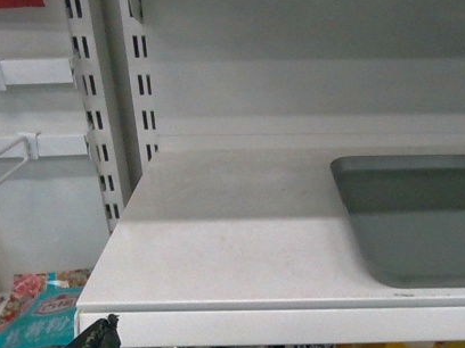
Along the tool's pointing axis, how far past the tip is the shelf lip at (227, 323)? About 7.8 inches, forward only.
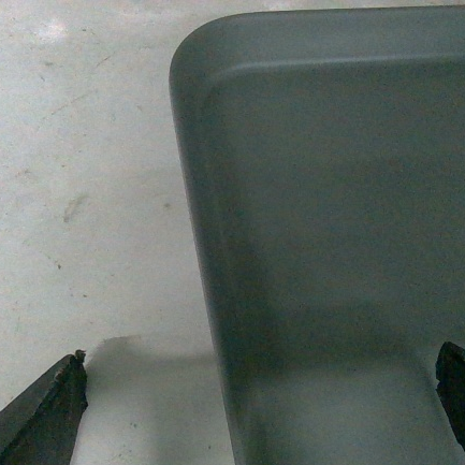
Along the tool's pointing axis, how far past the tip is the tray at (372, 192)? About 2.2 inches, forward only.
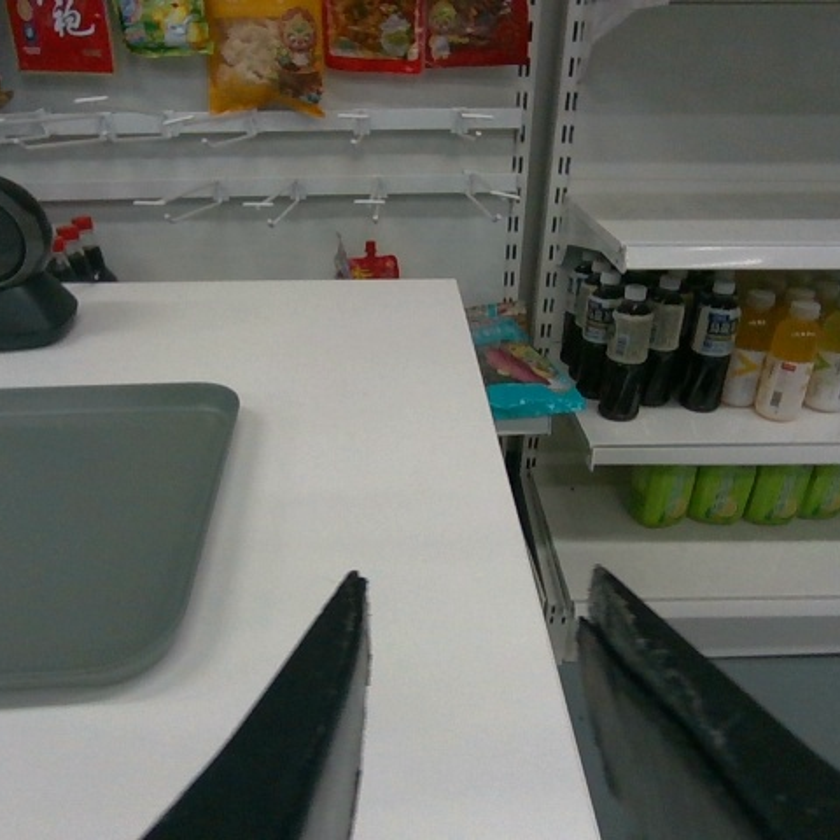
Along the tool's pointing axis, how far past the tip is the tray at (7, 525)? About 8.8 inches, forward only.
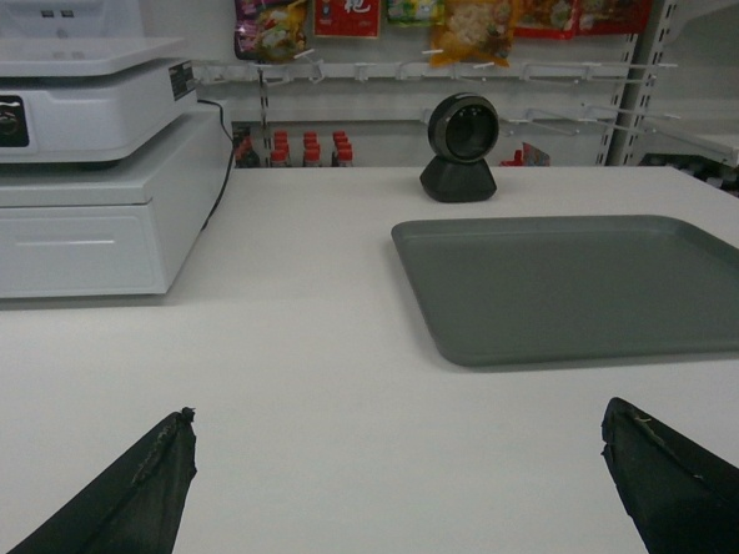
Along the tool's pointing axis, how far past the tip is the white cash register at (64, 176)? About 13.5 inches, forward only.
